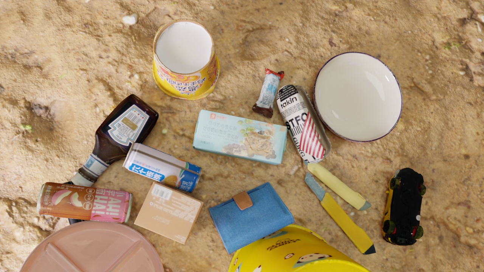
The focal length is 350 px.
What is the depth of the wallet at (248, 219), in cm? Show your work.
Edges: (218, 232), (283, 202)
Actual span across the line of sight: about 13.2 cm
Apparent span = sqrt((283 - 218)^2 + (232 - 202)^2) = 72 px
Distance = focal length * actual span / apparent span = 350 * 13.2 / 72 = 64.2 cm
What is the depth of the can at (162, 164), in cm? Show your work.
Edges: (127, 154), (198, 181)
Actual span across the line of sight: about 13.9 cm
Apparent span = sqrt((198 - 127)^2 + (181 - 154)^2) = 76 px
Distance = focal length * actual span / apparent span = 350 * 13.9 / 76 = 64.0 cm
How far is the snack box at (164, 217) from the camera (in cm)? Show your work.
Edges: (143, 201), (194, 224)
Actual span across the line of sight: about 9.9 cm
Apparent span = sqrt((194 - 143)^2 + (224 - 201)^2) = 56 px
Distance = focal length * actual span / apparent span = 350 * 9.9 / 56 = 61.9 cm
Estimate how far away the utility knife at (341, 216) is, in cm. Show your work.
Edges: (306, 174), (373, 253)
Actual span across the line of sight: about 20.6 cm
Apparent span = sqrt((373 - 306)^2 + (253 - 174)^2) = 104 px
Distance = focal length * actual span / apparent span = 350 * 20.6 / 104 = 69.3 cm
